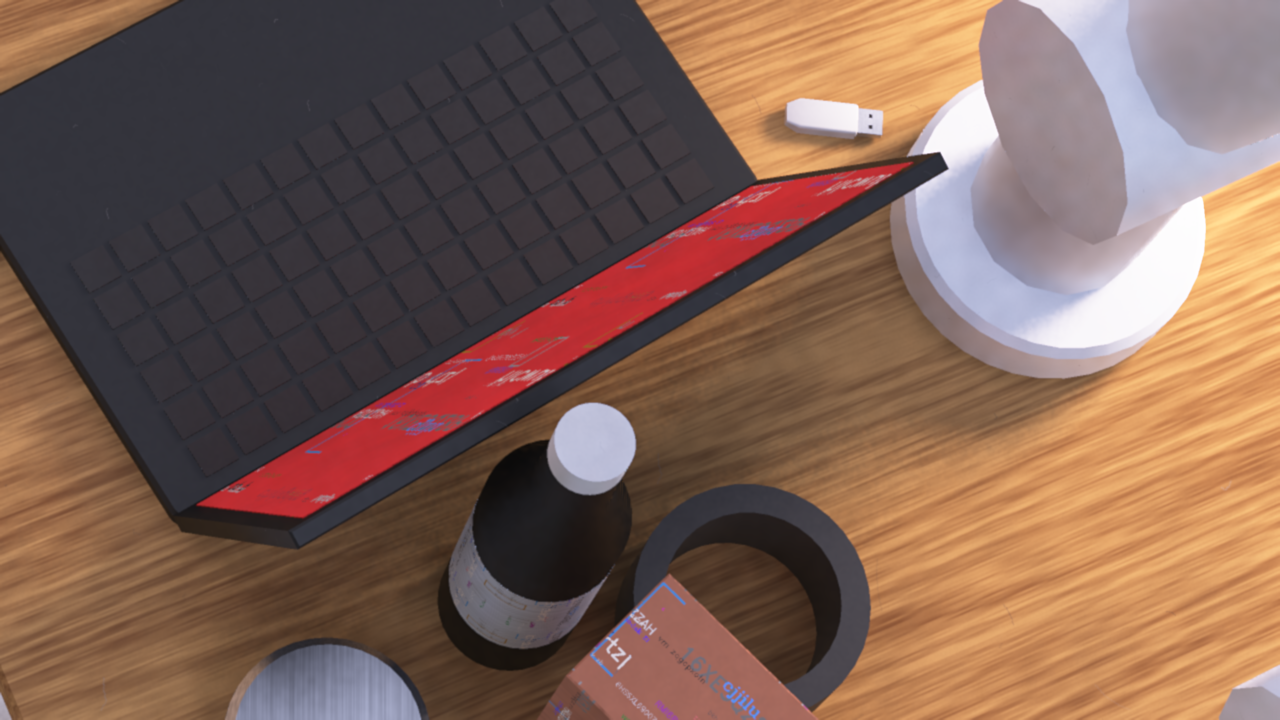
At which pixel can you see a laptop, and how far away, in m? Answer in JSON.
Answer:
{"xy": [376, 233], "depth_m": 1.504}

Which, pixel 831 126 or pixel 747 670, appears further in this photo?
pixel 831 126

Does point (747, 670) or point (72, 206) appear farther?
point (72, 206)

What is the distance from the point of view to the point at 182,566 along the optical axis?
57.25 inches

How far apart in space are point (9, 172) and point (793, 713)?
444 mm

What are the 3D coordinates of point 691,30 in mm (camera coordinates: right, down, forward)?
(23, -150, 1575)

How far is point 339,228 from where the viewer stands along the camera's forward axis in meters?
1.501

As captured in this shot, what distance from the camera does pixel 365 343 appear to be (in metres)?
1.487

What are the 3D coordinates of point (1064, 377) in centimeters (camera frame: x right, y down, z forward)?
(19.0, 0.8, 154.7)

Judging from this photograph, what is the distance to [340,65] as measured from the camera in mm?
1526

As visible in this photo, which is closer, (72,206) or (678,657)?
(678,657)

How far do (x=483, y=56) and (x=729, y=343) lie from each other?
0.168 meters

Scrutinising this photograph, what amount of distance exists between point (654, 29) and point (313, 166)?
170 millimetres

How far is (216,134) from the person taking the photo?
150.6 cm

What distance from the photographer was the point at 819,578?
58.07 inches

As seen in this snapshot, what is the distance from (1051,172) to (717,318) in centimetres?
19.8

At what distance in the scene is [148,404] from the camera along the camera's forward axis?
4.795 feet

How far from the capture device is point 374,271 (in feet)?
4.912
